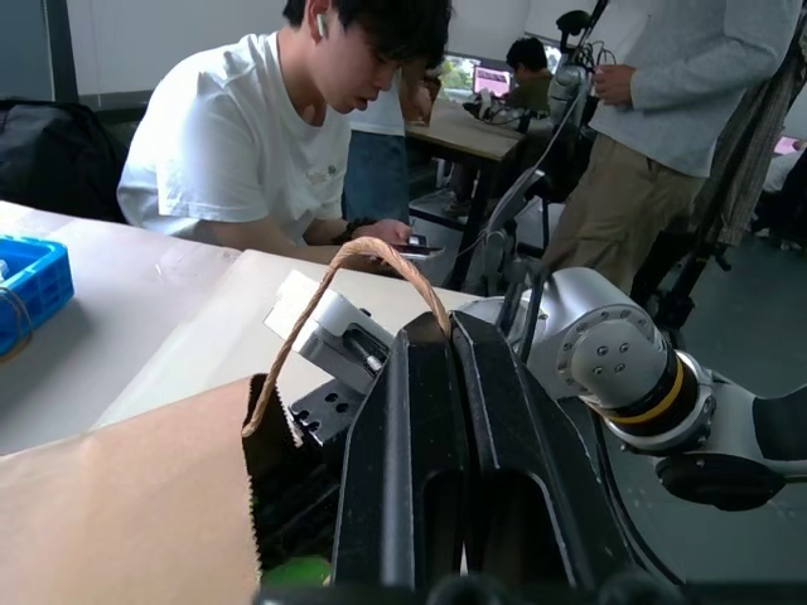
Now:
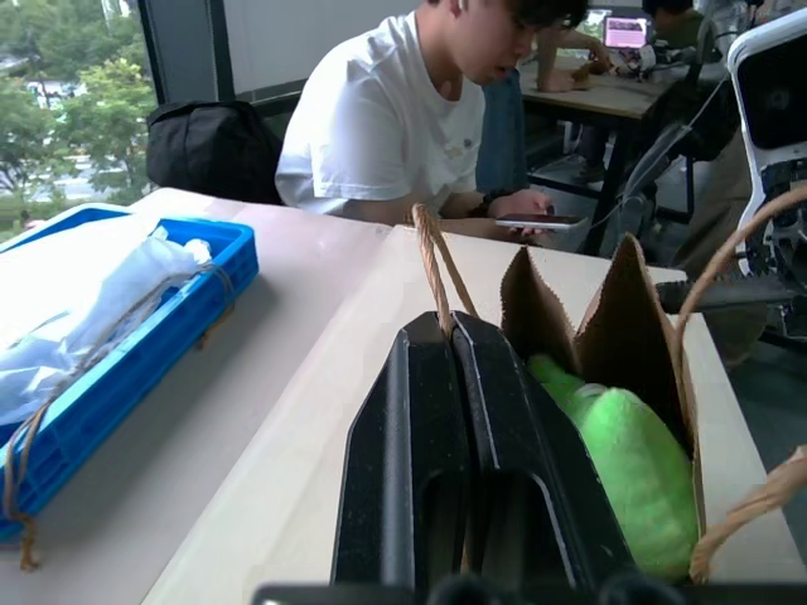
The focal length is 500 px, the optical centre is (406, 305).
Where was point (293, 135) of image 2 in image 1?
[138, 146]
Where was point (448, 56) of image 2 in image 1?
[309, 81]
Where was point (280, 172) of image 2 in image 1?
[123, 185]
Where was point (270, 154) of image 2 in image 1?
[113, 164]
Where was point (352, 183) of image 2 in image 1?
[201, 202]
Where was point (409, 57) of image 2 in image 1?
[268, 77]
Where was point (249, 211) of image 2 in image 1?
[74, 226]
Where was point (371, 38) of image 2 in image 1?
[228, 53]
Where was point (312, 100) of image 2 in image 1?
[159, 111]
